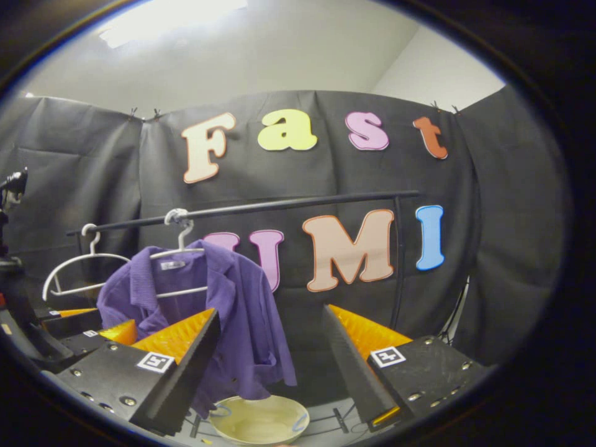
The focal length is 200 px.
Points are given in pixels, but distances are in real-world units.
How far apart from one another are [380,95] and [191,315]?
4.259ft

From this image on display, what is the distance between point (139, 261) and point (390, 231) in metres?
0.76

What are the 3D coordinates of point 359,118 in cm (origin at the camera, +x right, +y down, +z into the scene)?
(29.9, -53.8, 76.1)

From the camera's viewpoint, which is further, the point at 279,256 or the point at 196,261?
the point at 279,256

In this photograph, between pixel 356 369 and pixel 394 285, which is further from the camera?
pixel 394 285

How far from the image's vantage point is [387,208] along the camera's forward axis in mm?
700

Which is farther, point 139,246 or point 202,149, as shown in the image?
point 202,149

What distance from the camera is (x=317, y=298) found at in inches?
26.90

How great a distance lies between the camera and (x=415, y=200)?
71.1cm

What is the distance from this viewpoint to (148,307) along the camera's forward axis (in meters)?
0.23

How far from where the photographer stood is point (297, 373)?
651mm

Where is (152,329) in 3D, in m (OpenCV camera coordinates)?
(-0.234, 0.205, 0.216)

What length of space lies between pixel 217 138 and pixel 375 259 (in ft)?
2.79

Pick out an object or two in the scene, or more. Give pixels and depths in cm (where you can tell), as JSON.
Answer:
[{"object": "black stand", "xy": [3, 248]}, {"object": "purple shirt", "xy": [236, 311], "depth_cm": 38.6}, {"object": "hamper", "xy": [260, 419]}]

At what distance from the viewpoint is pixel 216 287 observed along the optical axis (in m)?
0.36

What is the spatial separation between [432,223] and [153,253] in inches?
36.49

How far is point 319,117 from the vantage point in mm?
756

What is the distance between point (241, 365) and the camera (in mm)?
354
